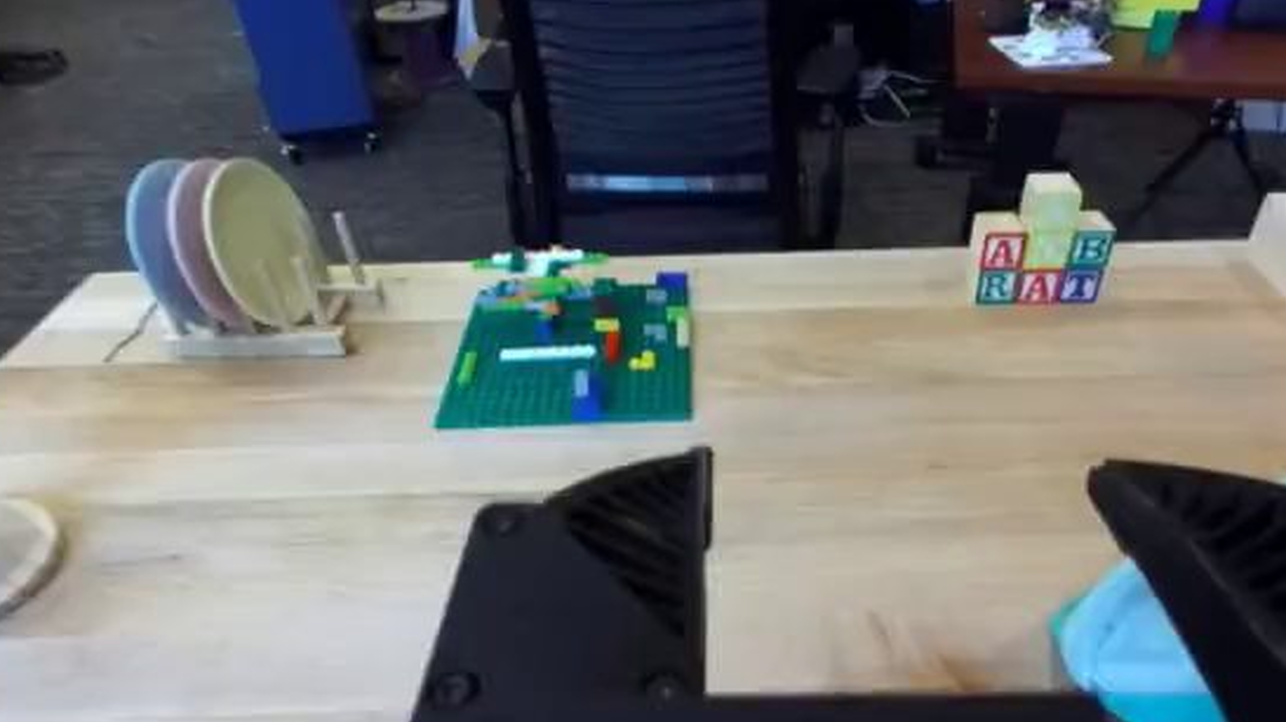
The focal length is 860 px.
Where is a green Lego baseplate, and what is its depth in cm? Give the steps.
Pixel: (504, 393)
Opposite edges: (457, 356), (689, 348)
Size in pixels = √((689 − 457)² + (356 − 348)²) = 232 px
Real size ≈ 16.1 cm
Depth = focal length × real size / size in pixels = 860 × 16.1 / 232 = 59.7 cm
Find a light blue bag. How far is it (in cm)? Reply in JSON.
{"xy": [1127, 659], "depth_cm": 35.9}
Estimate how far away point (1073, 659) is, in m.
0.369
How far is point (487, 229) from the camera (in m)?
2.384
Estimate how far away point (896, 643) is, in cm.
41.0
